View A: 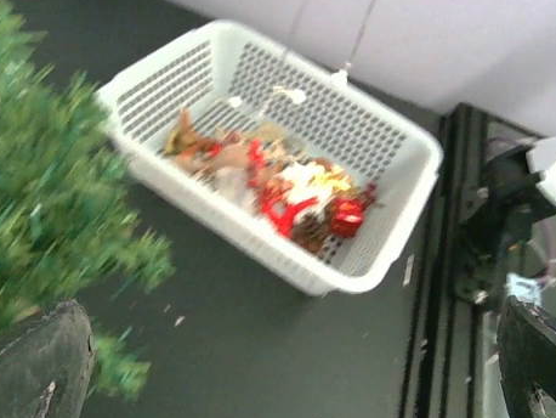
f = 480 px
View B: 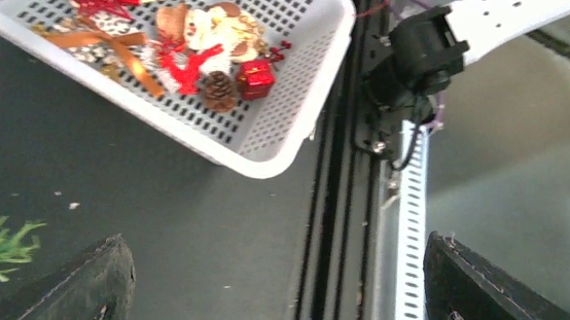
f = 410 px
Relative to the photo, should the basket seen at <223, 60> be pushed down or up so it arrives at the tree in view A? down
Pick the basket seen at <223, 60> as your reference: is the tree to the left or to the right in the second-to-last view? left
